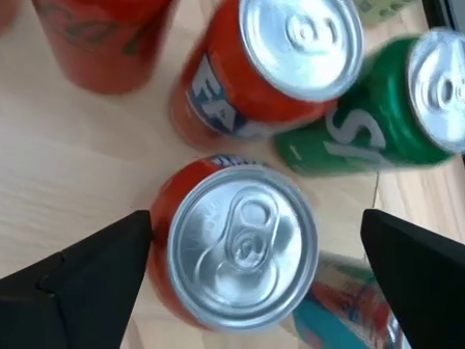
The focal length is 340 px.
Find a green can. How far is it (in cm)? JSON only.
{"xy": [412, 116], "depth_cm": 14.5}
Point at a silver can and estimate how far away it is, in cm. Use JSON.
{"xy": [242, 243], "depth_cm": 11.1}
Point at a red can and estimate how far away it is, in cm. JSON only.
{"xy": [105, 12], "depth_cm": 12.0}
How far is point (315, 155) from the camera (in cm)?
20.9
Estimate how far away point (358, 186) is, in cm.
27.8
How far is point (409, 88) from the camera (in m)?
0.141
